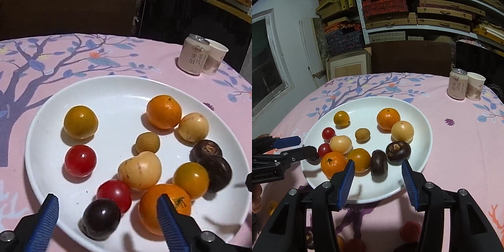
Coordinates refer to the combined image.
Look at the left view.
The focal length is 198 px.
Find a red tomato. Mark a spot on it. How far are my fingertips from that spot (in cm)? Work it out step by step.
Where the fingertips would meet: pixel (106, 200), depth ≈ 13.1 cm
Red tomato: pixel (114, 194), depth ≈ 15.8 cm
Ahead = object depth − fingertip depth = 15.8 − 13.1 = 2.7 cm
Right of the fingertips ≈ 0.6 cm
Down from the fingertips ≈ 0.2 cm
Straight-line distance = √(ahead² + right² + down²) = √(2.7² + 0.6² + 0.2²) = 2.8 cm
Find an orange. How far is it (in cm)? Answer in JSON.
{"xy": [150, 207], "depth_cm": 14.8}
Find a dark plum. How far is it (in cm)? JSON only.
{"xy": [101, 219], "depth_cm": 13.3}
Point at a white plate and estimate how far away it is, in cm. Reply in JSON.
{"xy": [46, 117], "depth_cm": 21.1}
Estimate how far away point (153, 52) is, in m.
0.458
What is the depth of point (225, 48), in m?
0.398
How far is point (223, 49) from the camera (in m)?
0.388
